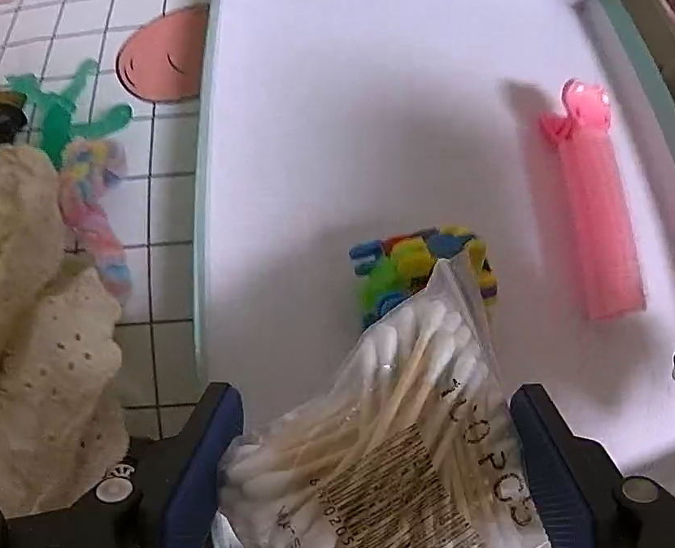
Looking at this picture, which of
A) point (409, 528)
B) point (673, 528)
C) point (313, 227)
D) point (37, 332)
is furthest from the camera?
point (313, 227)

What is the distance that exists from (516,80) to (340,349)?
0.542 ft

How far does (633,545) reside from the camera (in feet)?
0.195

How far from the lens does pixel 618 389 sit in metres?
0.185

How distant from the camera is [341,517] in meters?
0.092

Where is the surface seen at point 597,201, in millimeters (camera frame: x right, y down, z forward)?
(109, -30, 188)

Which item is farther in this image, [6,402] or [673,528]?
[6,402]

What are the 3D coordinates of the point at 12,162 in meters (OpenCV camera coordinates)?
(-0.101, -0.034, 0.129)

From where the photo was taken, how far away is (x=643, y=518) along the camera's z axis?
2.43 inches

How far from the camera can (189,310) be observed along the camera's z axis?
0.171 metres

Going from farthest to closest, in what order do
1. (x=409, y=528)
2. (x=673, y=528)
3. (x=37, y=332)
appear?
1. (x=37, y=332)
2. (x=409, y=528)
3. (x=673, y=528)

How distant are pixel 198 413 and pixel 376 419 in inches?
1.50

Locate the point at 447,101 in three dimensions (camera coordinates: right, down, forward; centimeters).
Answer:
(5.0, -8.0, 21.8)

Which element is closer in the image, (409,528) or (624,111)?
(409,528)

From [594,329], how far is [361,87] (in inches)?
5.79

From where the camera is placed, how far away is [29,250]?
0.114 metres

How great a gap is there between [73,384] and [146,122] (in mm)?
123

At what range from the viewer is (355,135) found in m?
0.203

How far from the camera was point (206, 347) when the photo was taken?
0.162 m

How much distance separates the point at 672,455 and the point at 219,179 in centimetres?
23.0

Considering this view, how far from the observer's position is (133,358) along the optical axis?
162mm

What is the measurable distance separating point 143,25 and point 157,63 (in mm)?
29

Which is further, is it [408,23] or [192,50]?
[408,23]
